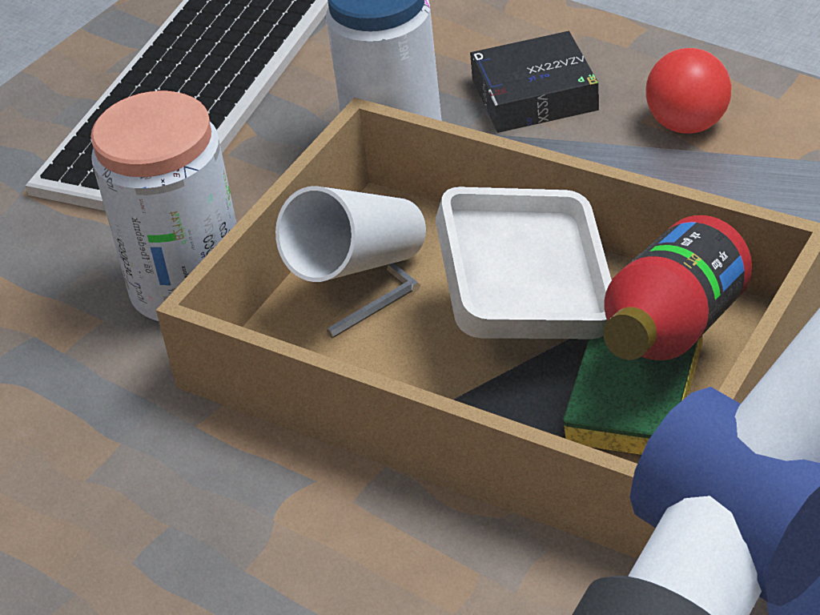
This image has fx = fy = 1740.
The real-world distance between the surface at (741, 255) and the tray at (523, 263) is approximately 5.9 inches.
Comparing the box at (534, 81) and the jar at (161, 190), the smaller distance from the camera belongs to the jar.
The distance between the camera and the bottle at (676, 289) comes out to 42.6 inches.
From where the picture was taken, the tray at (523, 263) is about 47.2 inches away.
Measured from the camera, the surface at (612, 552) is 42.7 inches away.
The range from the camera to the surface at (527, 428) is 42.0 inches.
